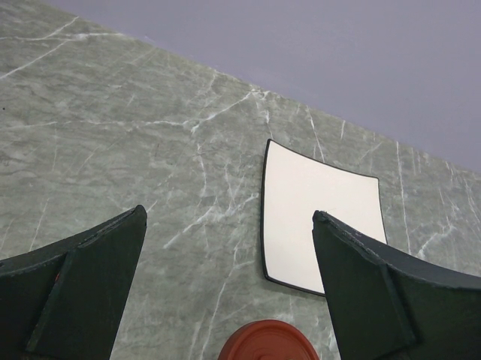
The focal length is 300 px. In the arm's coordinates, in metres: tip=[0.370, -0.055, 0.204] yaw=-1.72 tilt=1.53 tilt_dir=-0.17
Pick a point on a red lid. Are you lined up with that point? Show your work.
Red lid: pixel (266, 339)
Where the gripper would land if it went straight down: (154, 303)
Gap right in the image ≈ 0.115 m
Gap up in the image ≈ -0.026 m
Image right, in the arm's axes = (cos(yaw), sin(yaw)) = (cos(-1.72), sin(-1.72)) = (-0.149, -0.989)
Image up, in the arm's axes = (-sin(yaw), cos(yaw)) = (0.989, -0.149)
Move = gap right × image right + gap up × image up = 0.115 × (-0.149, -0.989) + (-0.026) × (0.989, -0.149) = (-0.043, -0.110) m
Goal = tip + move = (0.370, -0.055) + (-0.043, -0.110) = (0.327, -0.165) m
Distance to move = √((-0.043)² + (-0.110)²) = 0.118 m
Lined up (within 0.02 m)? 0.118 ≥ 0.02, so no
